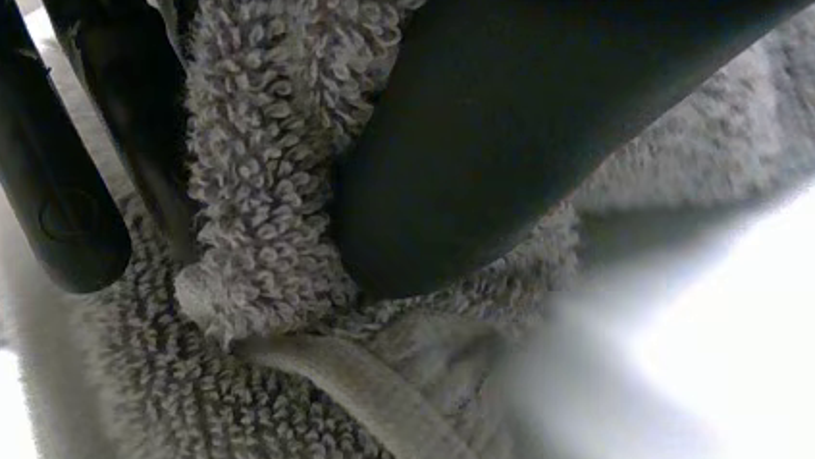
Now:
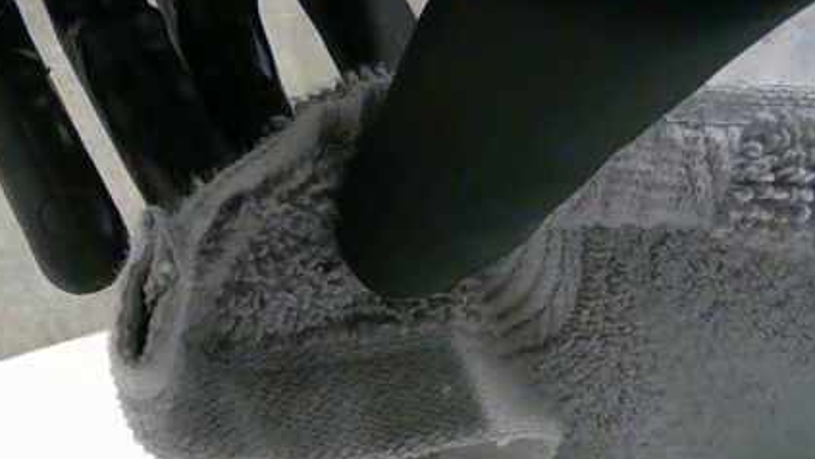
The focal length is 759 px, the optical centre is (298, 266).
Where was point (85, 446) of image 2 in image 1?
out of view
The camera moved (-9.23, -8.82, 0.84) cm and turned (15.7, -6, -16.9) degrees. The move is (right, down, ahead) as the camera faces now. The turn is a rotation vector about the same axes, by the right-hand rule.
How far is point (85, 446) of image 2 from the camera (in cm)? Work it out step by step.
In image 1: out of view, so can't triangulate
Depth by eye ≈ 48.8 cm
